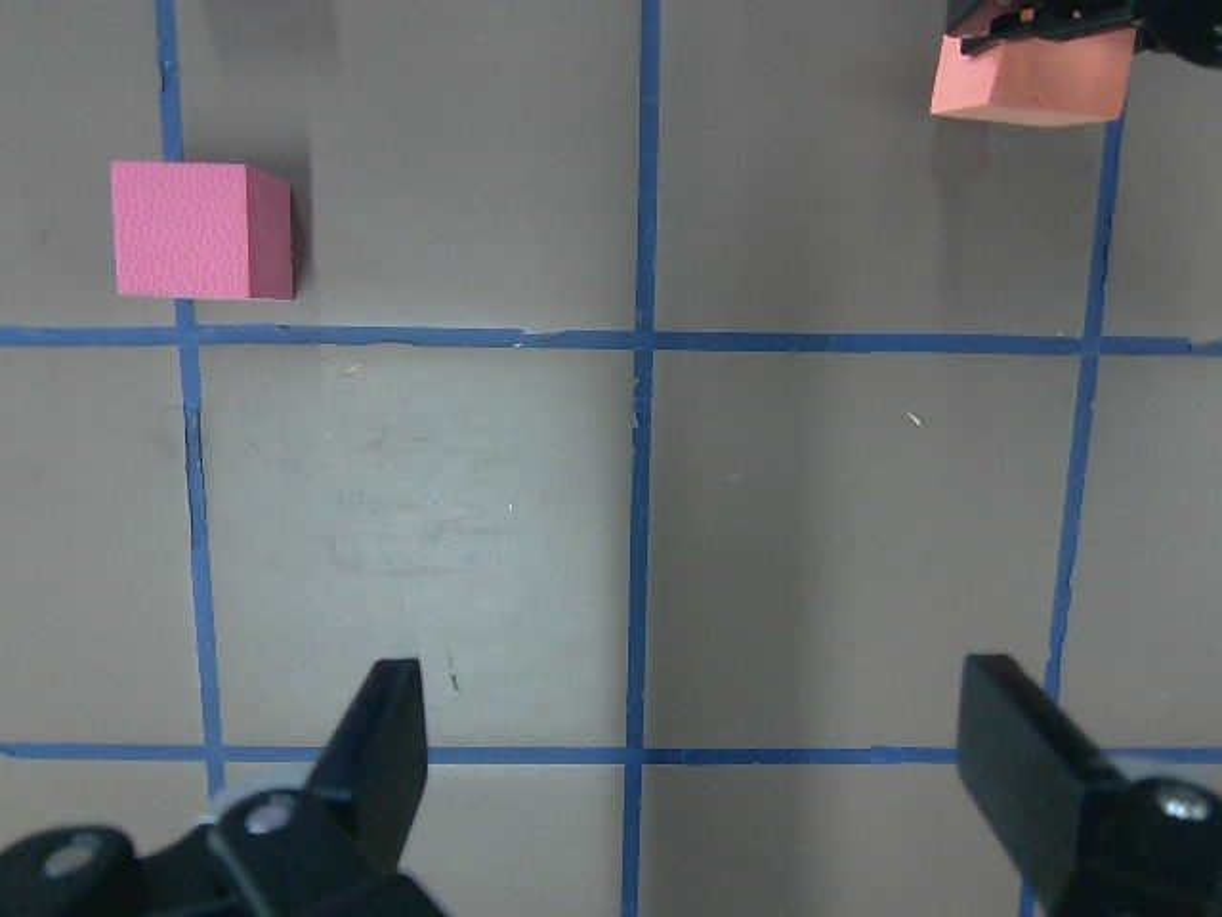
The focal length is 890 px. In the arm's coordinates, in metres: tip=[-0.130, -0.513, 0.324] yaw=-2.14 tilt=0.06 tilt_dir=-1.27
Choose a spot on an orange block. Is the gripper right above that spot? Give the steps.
Orange block: pixel (1037, 85)
Where the gripper would land: (637, 432)
Error right in the picture ≈ 0.177 m
Error up in the picture ≈ 0.161 m
Picture right, in the arm's axes = (cos(yaw), sin(yaw)) = (cos(-2.14), sin(-2.14)) = (-0.539, -0.842)
Picture up, in the arm's axes = (-sin(yaw), cos(yaw)) = (0.842, -0.539)
Move = error right * picture right + error up * picture up = 0.177 * (-0.539, -0.842) + 0.161 * (0.842, -0.539) = (0.040, -0.236) m
Goal = tip + move = (-0.130, -0.513) + (0.040, -0.236) = (-0.090, -0.749) m
Length of the move = sqrt(0.040^2 + (-0.236)^2) = 0.239 m
Lined up (within 0.02 m)? 0.239 >= 0.02, so no
